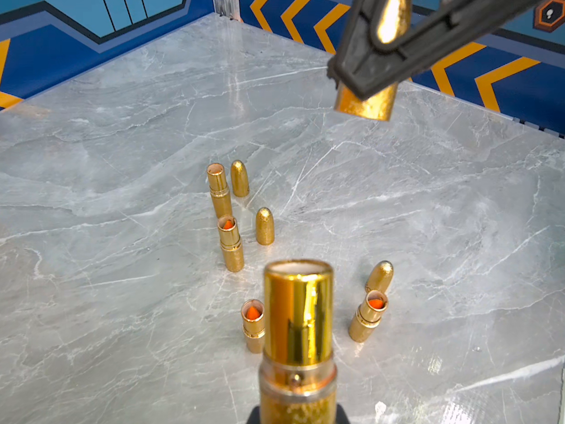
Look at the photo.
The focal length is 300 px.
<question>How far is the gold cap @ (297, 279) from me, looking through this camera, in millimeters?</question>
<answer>About 65 mm.</answer>
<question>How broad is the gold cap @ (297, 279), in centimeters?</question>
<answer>About 1.5 cm.</answer>
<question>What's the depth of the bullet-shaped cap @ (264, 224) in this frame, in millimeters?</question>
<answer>About 294 mm.</answer>
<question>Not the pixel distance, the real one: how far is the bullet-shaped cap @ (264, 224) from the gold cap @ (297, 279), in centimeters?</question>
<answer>About 23.3 cm.</answer>
